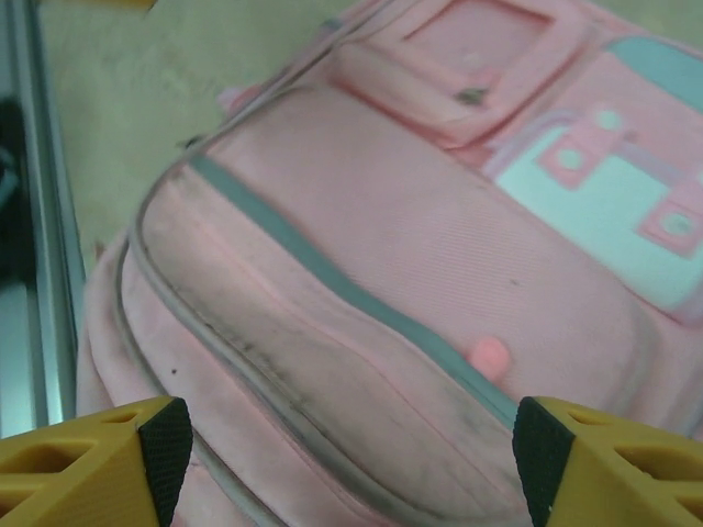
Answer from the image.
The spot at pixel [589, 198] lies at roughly 219 millimetres from the camera.
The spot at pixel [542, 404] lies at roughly 85 millimetres from the camera.
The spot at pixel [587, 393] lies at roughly 175 millimetres from the camera.
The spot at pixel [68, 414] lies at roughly 276 millimetres from the camera.
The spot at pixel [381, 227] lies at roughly 219 millimetres from the camera.
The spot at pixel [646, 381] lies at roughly 180 millimetres from the camera.
